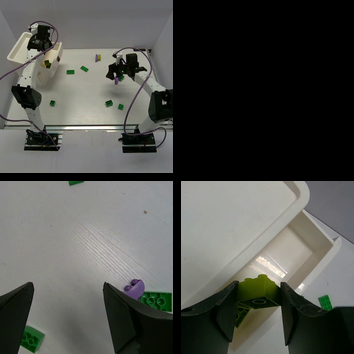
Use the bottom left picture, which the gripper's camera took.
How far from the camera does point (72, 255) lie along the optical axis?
0.953ft

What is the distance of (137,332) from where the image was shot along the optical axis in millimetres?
73

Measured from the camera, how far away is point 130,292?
24.2 centimetres

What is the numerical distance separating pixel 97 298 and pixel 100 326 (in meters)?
0.052

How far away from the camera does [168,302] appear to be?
24.4 cm

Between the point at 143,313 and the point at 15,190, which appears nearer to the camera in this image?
the point at 143,313

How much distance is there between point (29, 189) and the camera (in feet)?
1.030

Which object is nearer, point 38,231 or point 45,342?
point 45,342

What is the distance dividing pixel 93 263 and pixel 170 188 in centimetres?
19.9

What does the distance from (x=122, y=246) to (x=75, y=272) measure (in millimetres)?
103

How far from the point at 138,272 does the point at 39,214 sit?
237 millimetres

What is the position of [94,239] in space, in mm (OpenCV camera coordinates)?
(16, -56, 288)

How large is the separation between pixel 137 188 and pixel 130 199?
2.4 cm

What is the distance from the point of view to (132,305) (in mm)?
90

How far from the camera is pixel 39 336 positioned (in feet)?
0.875

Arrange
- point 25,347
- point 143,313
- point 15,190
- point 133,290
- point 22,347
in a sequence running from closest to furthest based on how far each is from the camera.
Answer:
point 143,313 < point 133,290 < point 25,347 < point 22,347 < point 15,190

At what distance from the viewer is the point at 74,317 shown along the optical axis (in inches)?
11.01

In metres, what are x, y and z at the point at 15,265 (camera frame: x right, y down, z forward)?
(-0.155, -0.005, 0.303)

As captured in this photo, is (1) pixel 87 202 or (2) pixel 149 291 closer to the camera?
(2) pixel 149 291

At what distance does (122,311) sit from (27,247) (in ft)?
0.872

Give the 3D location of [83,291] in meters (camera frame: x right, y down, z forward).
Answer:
(-0.006, 0.046, 0.282)

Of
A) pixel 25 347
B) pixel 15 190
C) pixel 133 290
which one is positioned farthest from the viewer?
pixel 15 190

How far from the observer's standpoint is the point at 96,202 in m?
0.294
